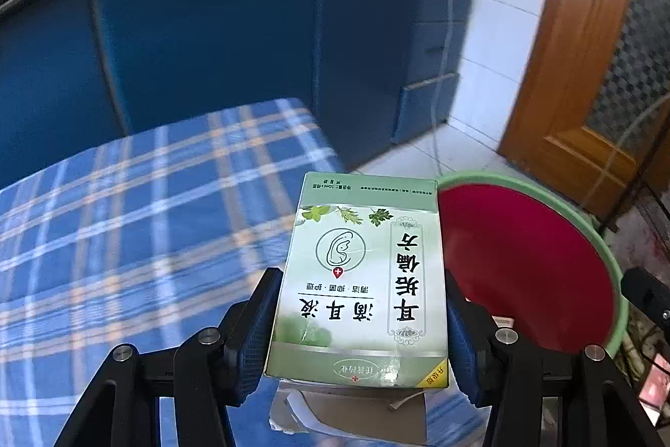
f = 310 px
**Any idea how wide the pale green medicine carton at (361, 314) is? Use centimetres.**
5.5

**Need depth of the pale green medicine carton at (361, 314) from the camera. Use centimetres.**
9.3

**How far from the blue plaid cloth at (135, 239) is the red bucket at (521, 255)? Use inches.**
16.7

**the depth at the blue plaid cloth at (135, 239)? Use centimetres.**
20.4

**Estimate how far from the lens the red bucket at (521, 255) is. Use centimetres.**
36.4

